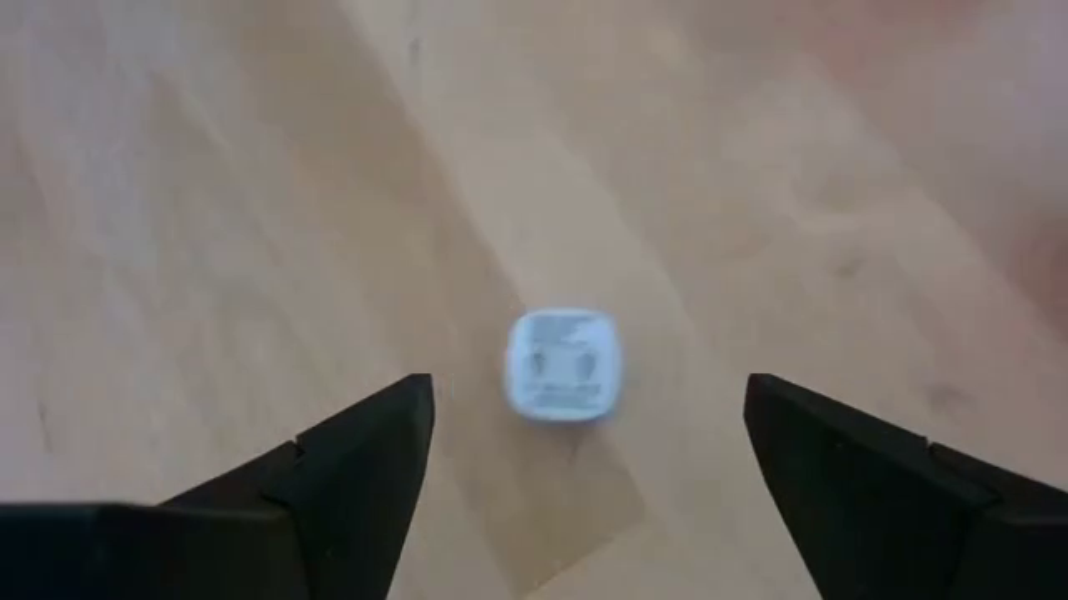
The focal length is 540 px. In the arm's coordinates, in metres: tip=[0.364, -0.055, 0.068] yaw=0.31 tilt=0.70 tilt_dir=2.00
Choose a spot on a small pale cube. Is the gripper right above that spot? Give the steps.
Small pale cube: pixel (566, 362)
Going straight down, the gripper lands at: (593, 431)
Offset right in the picture ≈ -0.008 m
Offset up in the picture ≈ 0.021 m
Picture right, in the arm's axes = (cos(yaw), sin(yaw)) = (cos(0.31), sin(0.31)) = (0.952, 0.305)
Picture up, in the arm's axes = (-sin(yaw), cos(yaw)) = (-0.305, 0.952)
Move = offset right × picture right + offset up × picture up = -0.008 × (0.952, 0.305) + 0.021 × (-0.305, 0.952) = (-0.014, 0.018) m
Goal = tip + move = (0.364, -0.055) + (-0.014, 0.018) = (0.350, -0.037) m
Distance to move = √((-0.014)² + 0.018²) = 0.023 m
Lined up (within 0.02 m)? 0.023 ≥ 0.02, so no
